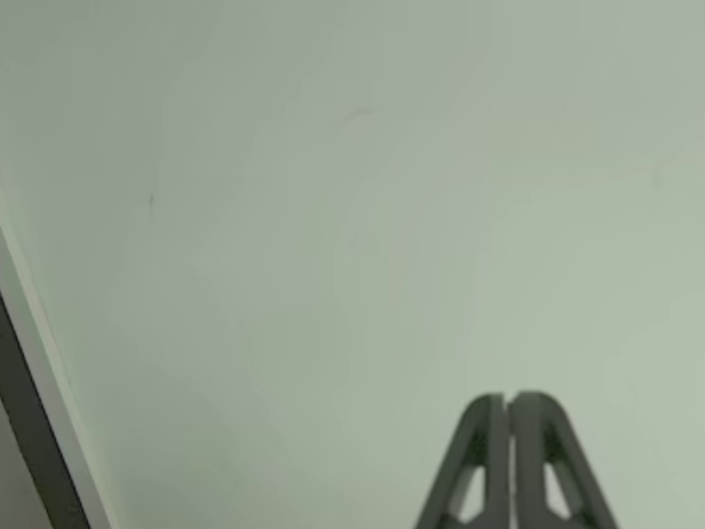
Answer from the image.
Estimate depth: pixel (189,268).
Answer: About 71.9 cm
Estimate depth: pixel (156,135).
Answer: About 67.1 cm
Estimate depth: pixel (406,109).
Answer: About 62.1 cm
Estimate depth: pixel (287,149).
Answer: About 65.3 cm
